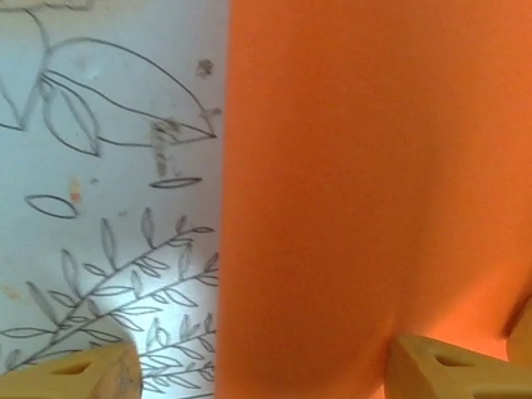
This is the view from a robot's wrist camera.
To center the paper near (x=422, y=122) on the tool axis, the gripper moves 27mm right and 43mm up.
For the fingertips to be even with the paper near (x=422, y=122), the arm must advance 10mm.
